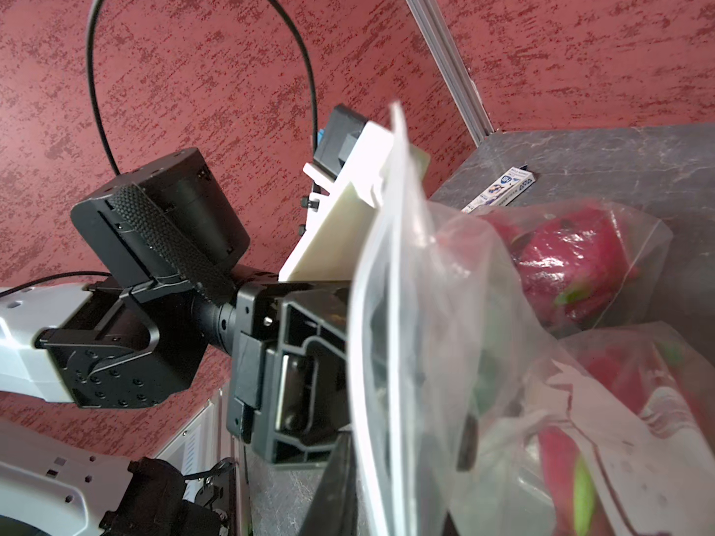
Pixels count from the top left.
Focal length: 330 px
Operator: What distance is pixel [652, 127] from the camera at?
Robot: about 41.0 cm
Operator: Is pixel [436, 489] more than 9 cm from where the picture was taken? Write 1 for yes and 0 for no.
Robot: 0
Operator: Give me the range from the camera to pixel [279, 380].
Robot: about 13.3 cm
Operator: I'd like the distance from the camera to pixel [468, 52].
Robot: about 62.7 cm
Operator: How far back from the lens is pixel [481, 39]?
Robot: about 57.7 cm
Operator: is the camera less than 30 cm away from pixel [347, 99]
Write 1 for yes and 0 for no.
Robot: 0
